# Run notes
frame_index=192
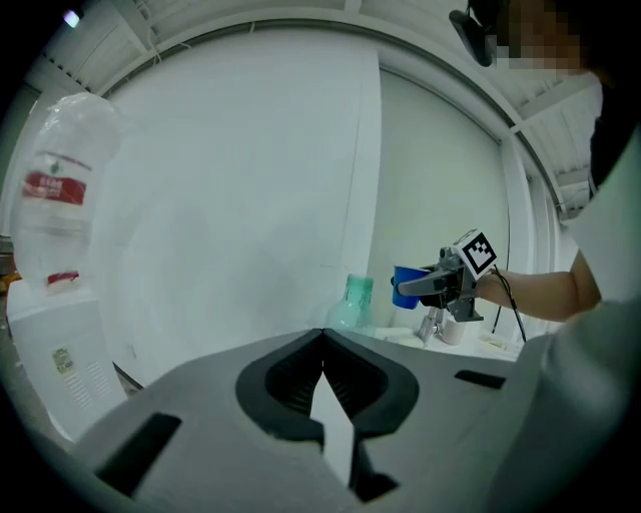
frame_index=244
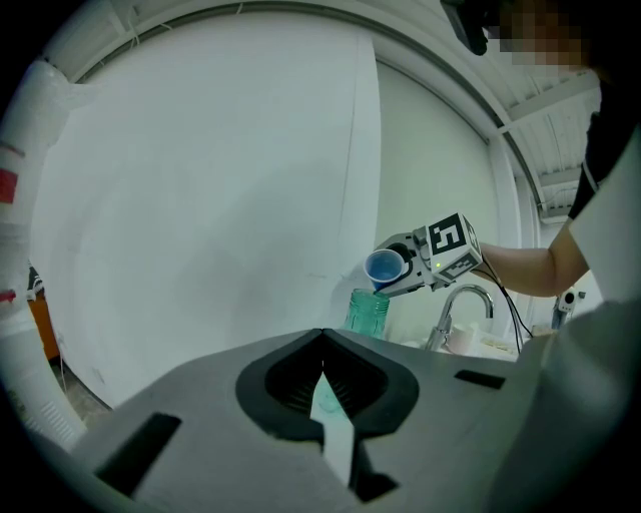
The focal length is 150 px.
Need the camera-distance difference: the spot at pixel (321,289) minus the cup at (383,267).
4.8 cm.
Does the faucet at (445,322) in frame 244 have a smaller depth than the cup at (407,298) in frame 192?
No.
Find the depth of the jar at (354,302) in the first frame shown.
34.1 cm.
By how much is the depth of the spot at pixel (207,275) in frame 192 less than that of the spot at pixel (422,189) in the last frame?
14.9 cm.
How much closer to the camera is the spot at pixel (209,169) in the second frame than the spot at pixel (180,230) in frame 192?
14.1 cm.
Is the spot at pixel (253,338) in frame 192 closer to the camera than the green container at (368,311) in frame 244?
No.
